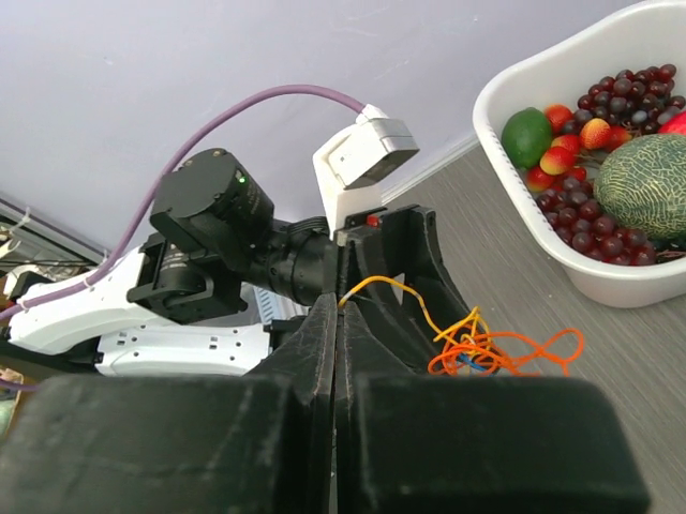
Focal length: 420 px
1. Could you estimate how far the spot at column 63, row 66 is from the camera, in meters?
0.509 meters.
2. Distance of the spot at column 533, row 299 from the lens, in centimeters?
Approximately 54.7 centimeters.
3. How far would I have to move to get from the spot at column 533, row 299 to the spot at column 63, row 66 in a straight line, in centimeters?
Looks like 65.9 centimeters.
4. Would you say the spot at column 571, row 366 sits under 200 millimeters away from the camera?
no
